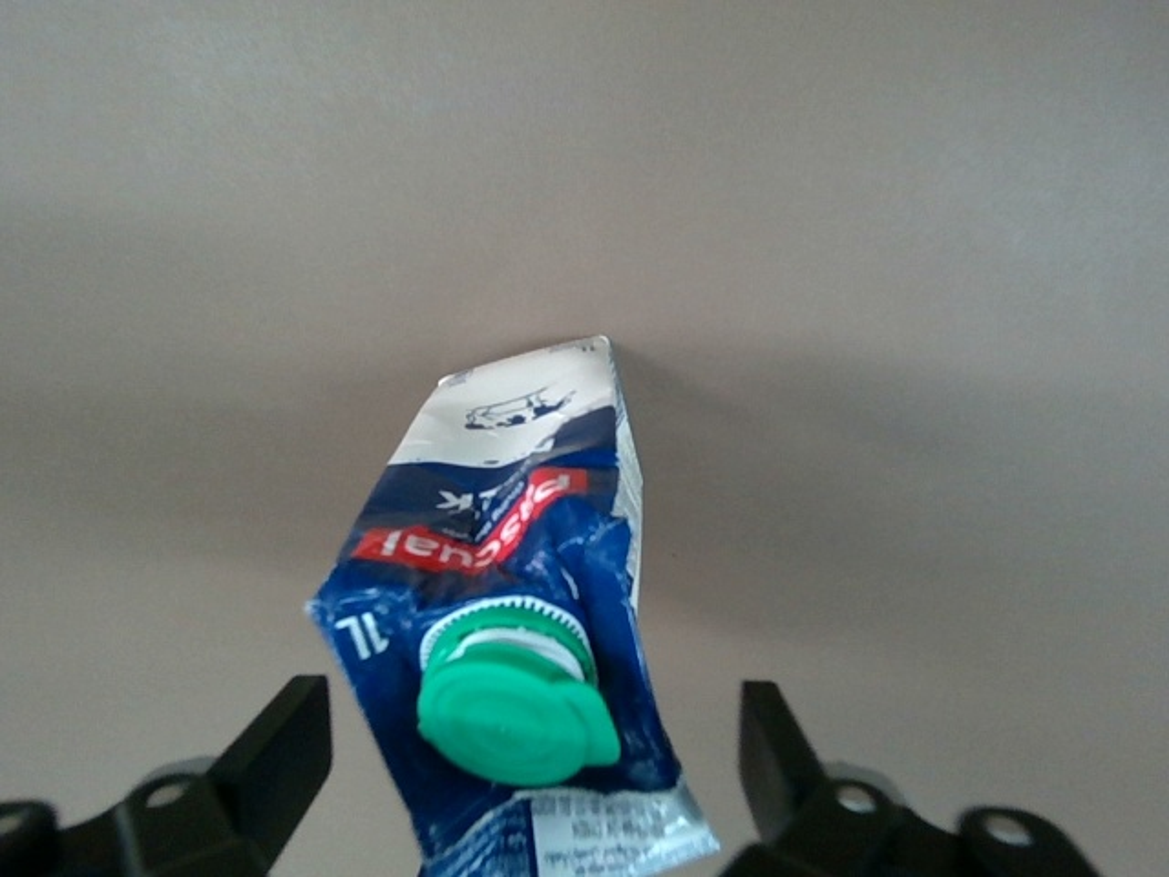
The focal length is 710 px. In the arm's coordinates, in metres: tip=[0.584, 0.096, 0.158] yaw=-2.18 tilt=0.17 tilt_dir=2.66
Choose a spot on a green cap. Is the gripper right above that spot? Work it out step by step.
Green cap: at (514, 707)
Going straight down, the gripper lands at: (542, 698)
Gap right in the image ≈ -0.002 m
Gap up in the image ≈ 0.026 m
Image right, in the arm's axes = (cos(yaw), sin(yaw)) = (cos(-2.18), sin(-2.18)) = (-0.572, -0.820)
Image up, in the arm's axes = (-sin(yaw), cos(yaw)) = (0.820, -0.572)
Move = gap right * image right + gap up * image up = -0.002 * (-0.572, -0.820) + 0.026 * (0.820, -0.572) = (0.022, -0.013) m
New position = tip + move = (0.584, 0.096) + (0.022, -0.013) = (0.606, 0.083) m
Length of the move = sqrt(0.022^2 + (-0.013)^2) = 0.026 m
Lined up (within 0.02 m)? 0.026 >= 0.02, so no
